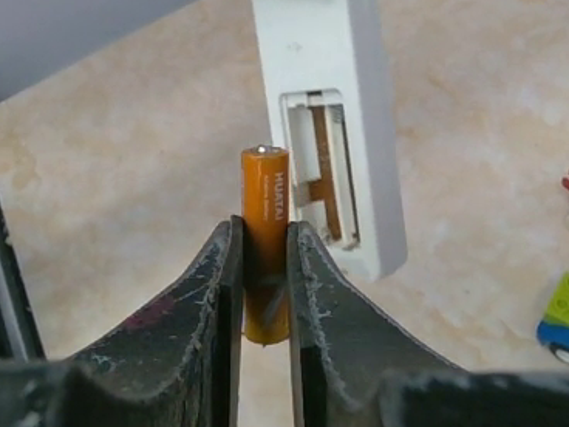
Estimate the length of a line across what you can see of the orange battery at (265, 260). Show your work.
True size ≈ 4.3 cm
Edges: (264, 146), (266, 344)
Size in pixels = √((266 − 264)² + (344 − 146)²) = 198 px
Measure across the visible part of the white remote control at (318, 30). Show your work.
True size ≈ 3.8 cm
Edges: (257, 39), (381, 22)
Size in pixels = √((381 − 257)² + (39 − 22)²) = 125 px
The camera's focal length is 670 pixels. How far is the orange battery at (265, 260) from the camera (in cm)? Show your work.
Distance from the camera = focal length × true size / size in pixels = 670 × 4.3 / 198 = 14.6 cm
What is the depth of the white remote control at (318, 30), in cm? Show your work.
Distance from the camera = focal length × true size / size in pixels = 670 × 3.8 / 125 = 20.4 cm
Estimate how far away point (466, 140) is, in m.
0.553
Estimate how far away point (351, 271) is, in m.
0.208
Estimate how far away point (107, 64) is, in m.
0.690
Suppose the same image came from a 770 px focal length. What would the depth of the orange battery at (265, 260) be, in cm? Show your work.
Distance from the camera = focal length × true size / size in pixels = 770 × 4.3 / 198 = 16.7 cm
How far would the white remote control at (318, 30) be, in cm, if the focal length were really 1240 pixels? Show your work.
Distance from the camera = focal length × true size / size in pixels = 1240 × 3.8 / 125 = 37.7 cm
